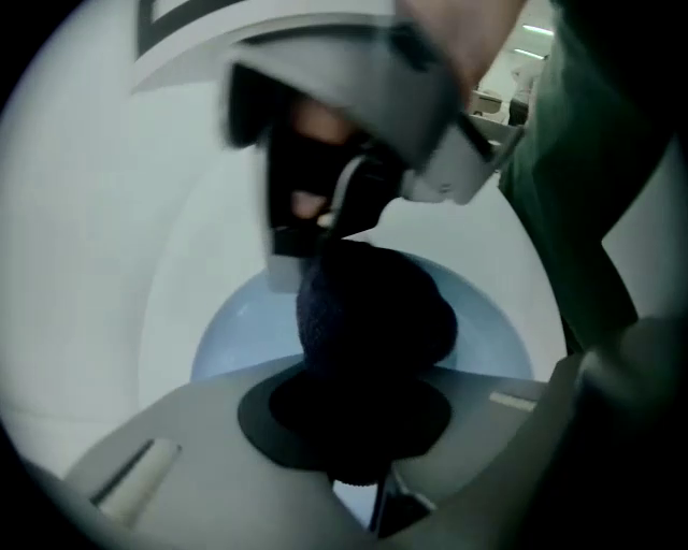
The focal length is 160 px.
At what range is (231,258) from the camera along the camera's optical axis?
19.6cm

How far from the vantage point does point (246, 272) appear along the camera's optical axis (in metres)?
0.181

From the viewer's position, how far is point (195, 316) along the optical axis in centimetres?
16.8

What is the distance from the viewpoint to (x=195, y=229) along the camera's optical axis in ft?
0.817

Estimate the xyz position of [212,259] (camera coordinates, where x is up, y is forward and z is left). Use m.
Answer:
(0.020, 0.203, 0.192)

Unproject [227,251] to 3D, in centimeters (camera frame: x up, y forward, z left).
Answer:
(3.0, 20.3, 16.3)

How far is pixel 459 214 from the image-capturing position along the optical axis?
0.155 meters

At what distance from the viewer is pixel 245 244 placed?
0.202m

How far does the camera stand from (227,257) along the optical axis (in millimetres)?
198

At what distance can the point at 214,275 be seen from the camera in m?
0.189

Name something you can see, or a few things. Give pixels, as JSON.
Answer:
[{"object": "dark navy cloth", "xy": [372, 312]}, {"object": "plate", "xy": [230, 332]}]
